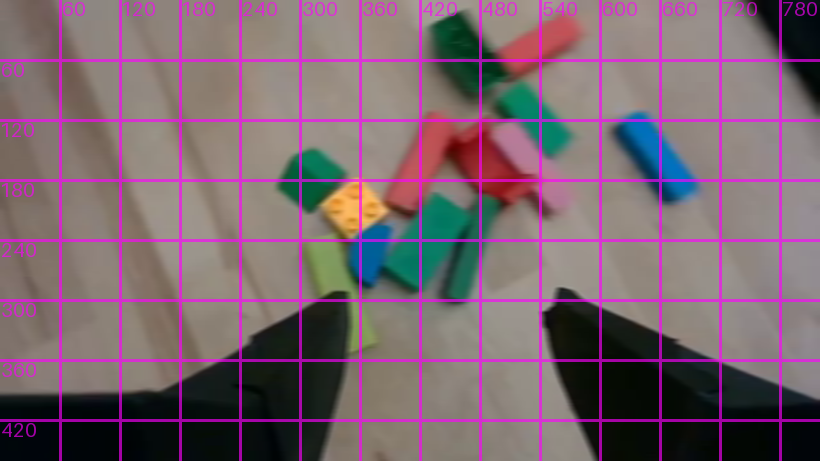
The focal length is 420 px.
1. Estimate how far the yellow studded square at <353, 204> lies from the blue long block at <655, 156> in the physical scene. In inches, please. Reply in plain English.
distance from the blue long block at <655, 156> to the yellow studded square at <353, 204> is roughly 9.2 inches
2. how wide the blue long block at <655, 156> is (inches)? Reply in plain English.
Measured across, the blue long block at <655, 156> comes to 1.2 inches.
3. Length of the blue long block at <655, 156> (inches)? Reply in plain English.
The true length of the blue long block at <655, 156>, not its pixel size, is 3.1 inches.
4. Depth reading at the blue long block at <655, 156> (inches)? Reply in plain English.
Seen from the camera, the blue long block at <655, 156> lies at a depth of 12.5 inches.
